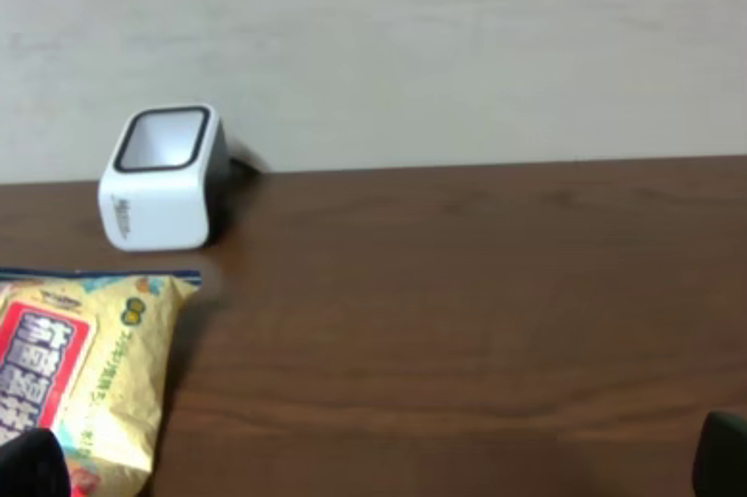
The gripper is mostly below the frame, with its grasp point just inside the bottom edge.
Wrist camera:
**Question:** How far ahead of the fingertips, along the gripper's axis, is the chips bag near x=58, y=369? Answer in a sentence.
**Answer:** Counting only the direction the gripper points, the chips bag near x=58, y=369 is ahead of the jaw tips by 19.8 centimetres.

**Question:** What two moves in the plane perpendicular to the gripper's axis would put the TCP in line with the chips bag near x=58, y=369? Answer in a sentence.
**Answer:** The sideways and vertical offset from the gripper's axis to the chips bag near x=58, y=369 is 16.3 centimetres left and 12.0 centimetres down.

